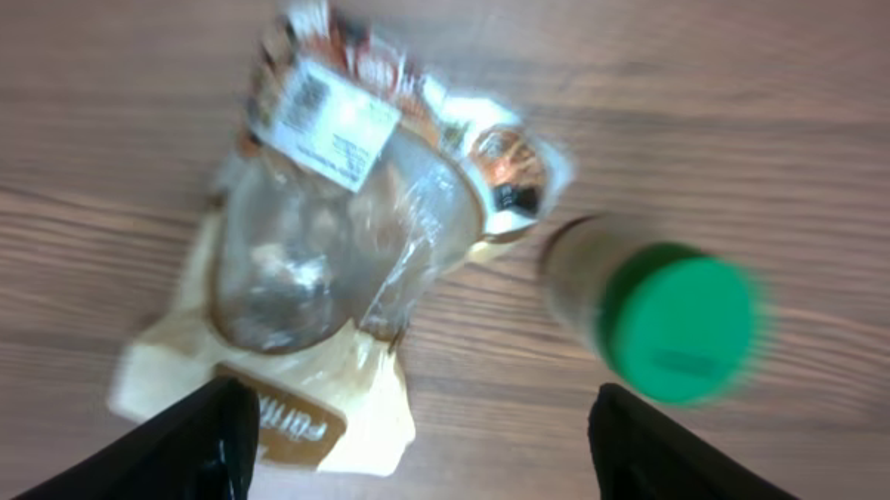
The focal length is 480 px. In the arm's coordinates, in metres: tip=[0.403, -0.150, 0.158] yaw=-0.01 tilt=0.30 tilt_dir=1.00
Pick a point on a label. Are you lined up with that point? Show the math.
Label: pixel (333, 125)
Going straight down, the gripper lands at: (372, 256)
Offset right in the image ≈ -0.016 m
Offset up in the image ≈ 0.057 m
Image right, in the arm's axes = (cos(yaw), sin(yaw)) = (cos(-0.01), sin(-0.01)) = (1.000, -0.010)
Image up, in the arm's axes = (-sin(yaw), cos(yaw)) = (0.010, 1.000)
Move = offset right × image right + offset up × image up = -0.016 × (1.000, -0.010) + 0.057 × (0.010, 1.000) = (-0.015, 0.057) m
Target = tip + move = (0.403, -0.150) + (-0.015, 0.057) = (0.388, -0.093) m
Distance to move = √((-0.015)² + 0.057²) = 0.059 m
Lined up (within 0.02 m)? 0.059 ≥ 0.02, so no
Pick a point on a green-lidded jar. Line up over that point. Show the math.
Green-lidded jar: pixel (655, 301)
Going straight down, the gripper lands at: (372, 256)
Offset right in the image ≈ 0.110 m
Offset up in the image ≈ -0.012 m
Image right, in the arm's axes = (cos(yaw), sin(yaw)) = (cos(-0.01), sin(-0.01)) = (1.000, -0.010)
Image up, in the arm's axes = (-sin(yaw), cos(yaw)) = (0.010, 1.000)
Move = offset right × image right + offset up × image up = 0.110 × (1.000, -0.010) + (-0.012) × (0.010, 1.000) = (0.110, -0.013) m
Target = tip + move = (0.403, -0.150) + (0.110, -0.013) = (0.513, -0.163) m
Distance to move = √(0.110² + (-0.013)²) = 0.111 m
Lined up to begin with (within 0.02 m)? 0.111 ≥ 0.02, so no
